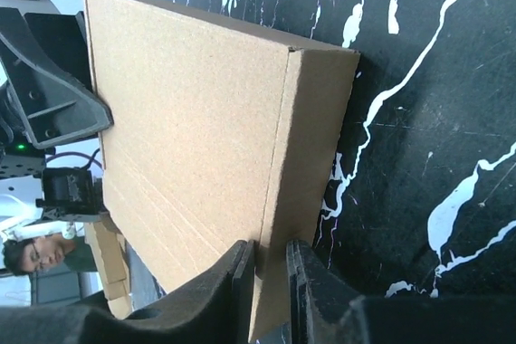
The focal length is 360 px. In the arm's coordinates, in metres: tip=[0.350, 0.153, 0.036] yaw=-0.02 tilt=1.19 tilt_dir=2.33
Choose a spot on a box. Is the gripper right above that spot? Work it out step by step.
Box: at (228, 106)
Spot straight below the gripper: (271, 247)
Gap right in the picture ~ -0.007 m
Gap up in the picture ~ 0.057 m
Picture right, in the arm's axes = (cos(yaw), sin(yaw)) = (cos(-0.02), sin(-0.02)) = (1.000, -0.020)
Picture up, in the arm's axes = (-sin(yaw), cos(yaw)) = (0.020, 1.000)
Move = gap right * picture right + gap up * picture up = -0.007 * (1.000, -0.020) + 0.057 * (0.020, 1.000) = (-0.006, 0.057) m
Goal = tip + move = (0.350, 0.153) + (-0.006, 0.057) = (0.344, 0.210) m
Length of the move = sqrt((-0.006)**2 + 0.057**2) = 0.057 m
Lined up (within 0.02 m)? 0.057 >= 0.02, so no
